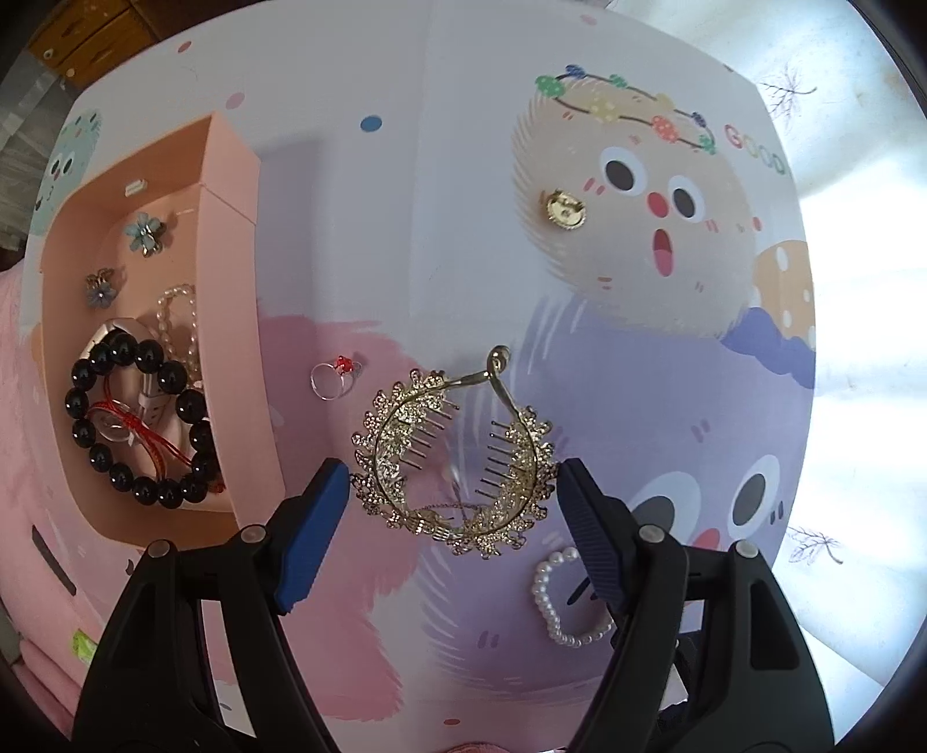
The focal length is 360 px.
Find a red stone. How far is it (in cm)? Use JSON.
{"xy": [334, 377], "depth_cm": 15.0}
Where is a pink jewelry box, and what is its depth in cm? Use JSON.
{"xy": [244, 348], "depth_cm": 13.0}
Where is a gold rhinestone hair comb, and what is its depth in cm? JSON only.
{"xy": [455, 464], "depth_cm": 15.7}
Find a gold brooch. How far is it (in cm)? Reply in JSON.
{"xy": [565, 212], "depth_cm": 15.1}
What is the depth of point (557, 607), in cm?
16.8
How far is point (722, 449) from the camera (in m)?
0.172
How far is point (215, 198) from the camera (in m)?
0.102
